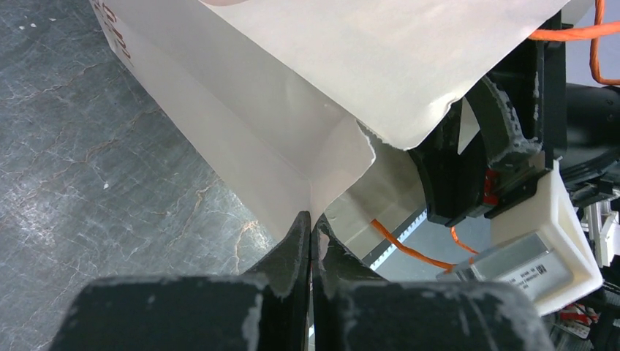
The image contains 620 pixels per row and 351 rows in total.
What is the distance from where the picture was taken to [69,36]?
0.252m

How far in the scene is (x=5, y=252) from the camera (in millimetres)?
241

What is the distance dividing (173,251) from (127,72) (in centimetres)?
17.2

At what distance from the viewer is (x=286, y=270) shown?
0.080m

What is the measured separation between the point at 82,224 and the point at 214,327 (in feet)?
1.001

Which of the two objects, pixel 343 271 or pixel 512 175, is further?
pixel 512 175

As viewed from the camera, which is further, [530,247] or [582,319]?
[582,319]

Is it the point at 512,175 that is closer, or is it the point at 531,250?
the point at 531,250

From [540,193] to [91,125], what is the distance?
0.321 metres

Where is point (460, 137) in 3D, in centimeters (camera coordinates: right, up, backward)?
(10.0, 2.7, -21.7)

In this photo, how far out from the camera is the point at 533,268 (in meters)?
0.126

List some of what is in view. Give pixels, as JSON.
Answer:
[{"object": "white paper bag", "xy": [278, 110]}]

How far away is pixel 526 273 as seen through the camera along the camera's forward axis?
125 millimetres

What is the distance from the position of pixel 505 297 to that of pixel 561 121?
142mm

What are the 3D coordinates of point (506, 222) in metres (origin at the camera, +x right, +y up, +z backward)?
(0.097, -0.023, -0.160)

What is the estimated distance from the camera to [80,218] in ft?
0.875

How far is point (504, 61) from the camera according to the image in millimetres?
140

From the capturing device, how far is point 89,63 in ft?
0.857
